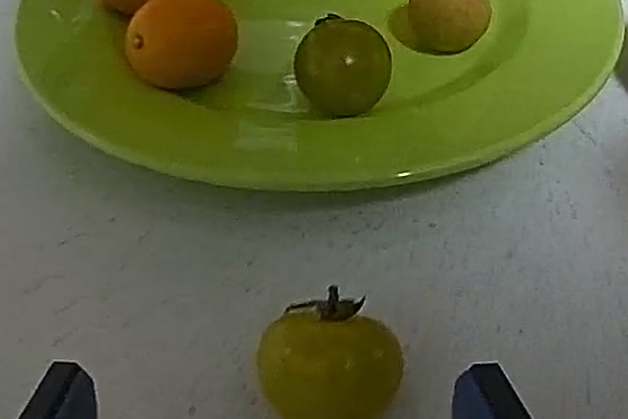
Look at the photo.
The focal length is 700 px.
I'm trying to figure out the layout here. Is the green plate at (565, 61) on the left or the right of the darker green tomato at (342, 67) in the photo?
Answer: right
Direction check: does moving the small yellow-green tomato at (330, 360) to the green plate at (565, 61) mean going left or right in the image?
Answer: right
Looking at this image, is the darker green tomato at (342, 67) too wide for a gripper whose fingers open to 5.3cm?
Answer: no
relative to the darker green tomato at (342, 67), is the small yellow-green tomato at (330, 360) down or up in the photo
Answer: down
